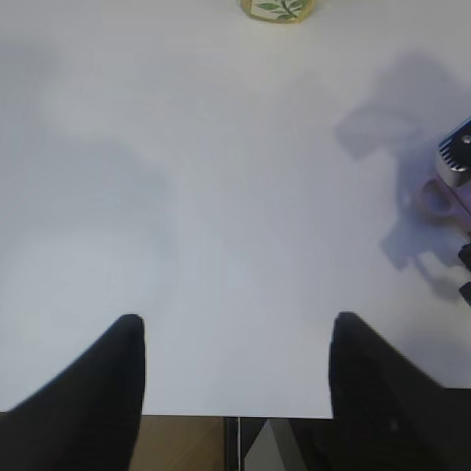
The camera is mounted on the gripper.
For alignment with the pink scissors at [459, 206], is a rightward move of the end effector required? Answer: Yes.
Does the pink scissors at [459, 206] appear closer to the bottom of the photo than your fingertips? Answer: No.
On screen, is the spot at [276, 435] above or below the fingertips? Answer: Below.
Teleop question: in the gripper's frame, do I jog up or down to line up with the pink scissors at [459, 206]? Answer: down
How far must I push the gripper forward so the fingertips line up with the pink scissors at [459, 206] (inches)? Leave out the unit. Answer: 10.3
